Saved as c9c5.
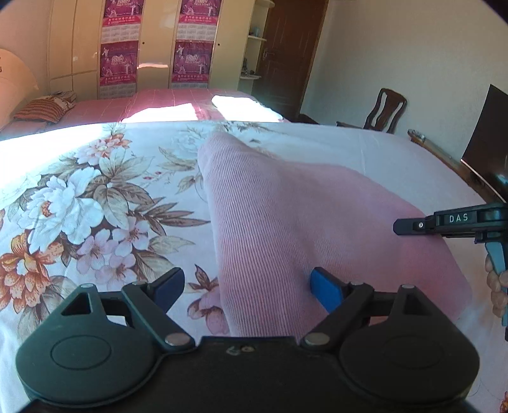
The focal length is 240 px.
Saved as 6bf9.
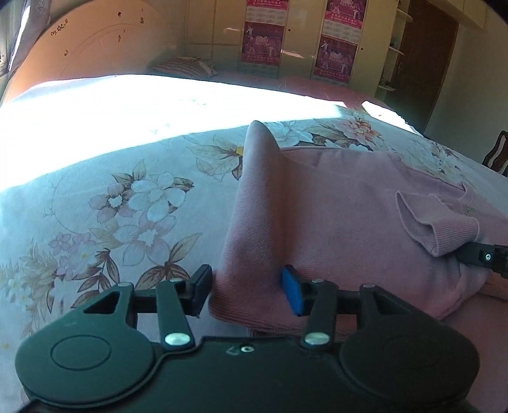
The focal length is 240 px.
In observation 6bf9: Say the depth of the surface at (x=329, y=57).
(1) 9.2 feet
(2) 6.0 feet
2
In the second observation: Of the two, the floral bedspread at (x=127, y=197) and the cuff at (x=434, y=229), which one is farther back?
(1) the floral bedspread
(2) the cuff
1
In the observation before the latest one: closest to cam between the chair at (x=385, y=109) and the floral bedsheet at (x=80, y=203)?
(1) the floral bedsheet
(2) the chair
1
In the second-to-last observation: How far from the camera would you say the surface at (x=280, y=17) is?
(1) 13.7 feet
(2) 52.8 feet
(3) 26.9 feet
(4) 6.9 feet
4
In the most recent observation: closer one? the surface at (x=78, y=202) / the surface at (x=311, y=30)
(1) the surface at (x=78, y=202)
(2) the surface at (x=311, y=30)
1
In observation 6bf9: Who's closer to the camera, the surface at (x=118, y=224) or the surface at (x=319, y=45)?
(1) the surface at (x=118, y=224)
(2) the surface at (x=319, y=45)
1
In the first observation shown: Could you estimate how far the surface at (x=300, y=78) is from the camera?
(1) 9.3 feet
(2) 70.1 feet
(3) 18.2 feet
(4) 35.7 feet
1
